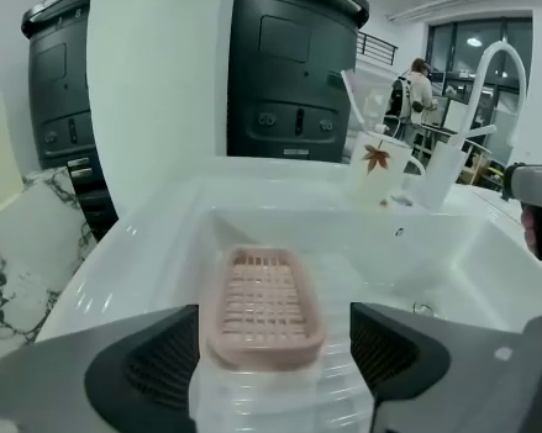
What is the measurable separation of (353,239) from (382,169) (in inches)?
4.13

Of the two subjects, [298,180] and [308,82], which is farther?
[308,82]

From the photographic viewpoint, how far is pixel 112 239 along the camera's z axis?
11.7cm

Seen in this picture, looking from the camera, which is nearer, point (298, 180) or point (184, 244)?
point (184, 244)

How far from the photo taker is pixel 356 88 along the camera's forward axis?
0.209 meters

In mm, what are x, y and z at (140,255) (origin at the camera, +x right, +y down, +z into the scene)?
(-96, 28, 119)

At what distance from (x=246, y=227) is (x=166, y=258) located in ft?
0.366

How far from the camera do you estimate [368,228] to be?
0.821 ft

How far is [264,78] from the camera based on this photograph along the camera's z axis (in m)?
0.462

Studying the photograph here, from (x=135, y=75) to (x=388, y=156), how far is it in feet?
1.173

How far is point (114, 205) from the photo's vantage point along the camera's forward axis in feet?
0.959

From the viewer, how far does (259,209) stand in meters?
0.220

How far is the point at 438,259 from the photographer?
11.10 inches

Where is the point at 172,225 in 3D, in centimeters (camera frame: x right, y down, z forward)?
(-9.1, 0.8, 16.0)

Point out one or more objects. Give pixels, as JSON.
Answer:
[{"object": "pink soap dish", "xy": [259, 304]}]

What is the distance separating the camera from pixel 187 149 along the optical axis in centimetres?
26.6

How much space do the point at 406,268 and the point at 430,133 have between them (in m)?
2.878

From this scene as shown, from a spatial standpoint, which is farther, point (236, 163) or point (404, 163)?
point (236, 163)
